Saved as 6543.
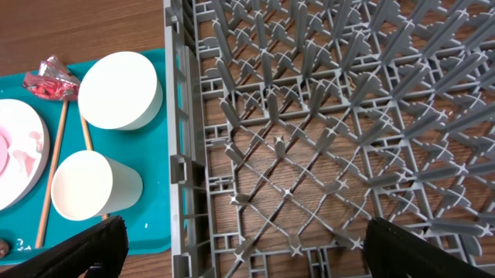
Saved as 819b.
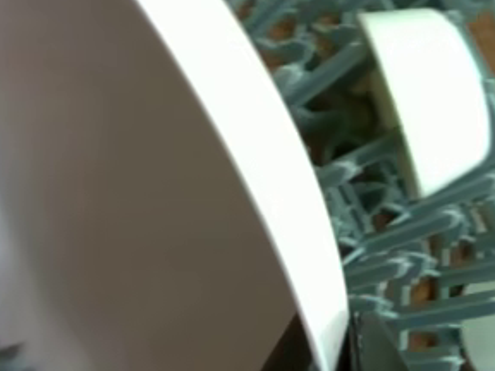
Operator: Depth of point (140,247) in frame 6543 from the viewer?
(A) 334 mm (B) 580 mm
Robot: A
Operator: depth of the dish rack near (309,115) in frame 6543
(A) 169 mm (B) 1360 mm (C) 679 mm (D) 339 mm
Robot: D
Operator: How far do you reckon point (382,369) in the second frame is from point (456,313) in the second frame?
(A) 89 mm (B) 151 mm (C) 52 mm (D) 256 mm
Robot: D
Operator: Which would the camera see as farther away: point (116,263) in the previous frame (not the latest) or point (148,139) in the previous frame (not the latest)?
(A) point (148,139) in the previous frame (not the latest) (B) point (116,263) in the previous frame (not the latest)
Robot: A
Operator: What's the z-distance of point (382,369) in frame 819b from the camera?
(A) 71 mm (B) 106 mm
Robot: A
